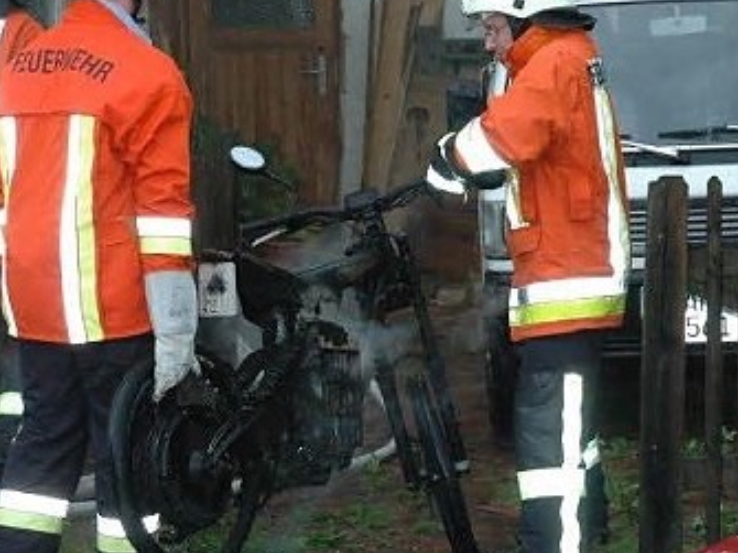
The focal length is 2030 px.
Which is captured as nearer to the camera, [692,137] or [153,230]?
[153,230]

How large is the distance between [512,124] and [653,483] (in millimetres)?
1410

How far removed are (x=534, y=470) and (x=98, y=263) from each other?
1.79 metres

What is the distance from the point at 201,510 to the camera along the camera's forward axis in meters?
6.20

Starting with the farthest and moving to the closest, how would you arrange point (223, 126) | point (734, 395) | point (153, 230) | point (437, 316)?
point (223, 126)
point (437, 316)
point (734, 395)
point (153, 230)

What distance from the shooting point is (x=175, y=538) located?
617cm

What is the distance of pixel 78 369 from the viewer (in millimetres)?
5877

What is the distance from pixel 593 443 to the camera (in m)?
6.86

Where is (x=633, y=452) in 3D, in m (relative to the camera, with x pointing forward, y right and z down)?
(8.88, 1.16, 0.77)

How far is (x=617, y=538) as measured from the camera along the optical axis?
7.49m

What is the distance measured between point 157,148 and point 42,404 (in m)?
0.85

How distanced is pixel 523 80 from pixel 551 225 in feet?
1.61

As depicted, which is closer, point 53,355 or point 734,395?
point 53,355

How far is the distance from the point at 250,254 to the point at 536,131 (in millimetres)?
987

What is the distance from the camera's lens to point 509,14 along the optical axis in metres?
6.60

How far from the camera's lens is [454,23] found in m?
15.3

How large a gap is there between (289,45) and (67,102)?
8.87 meters

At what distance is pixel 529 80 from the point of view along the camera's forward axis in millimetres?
6420

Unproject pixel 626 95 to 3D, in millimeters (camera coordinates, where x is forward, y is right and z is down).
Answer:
(9641, 1224, -858)

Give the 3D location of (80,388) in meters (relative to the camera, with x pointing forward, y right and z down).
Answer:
(5.93, -0.84, 0.33)

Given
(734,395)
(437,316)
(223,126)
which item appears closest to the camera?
(734,395)

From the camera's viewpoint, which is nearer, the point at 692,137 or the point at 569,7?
the point at 569,7

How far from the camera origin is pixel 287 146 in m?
14.6
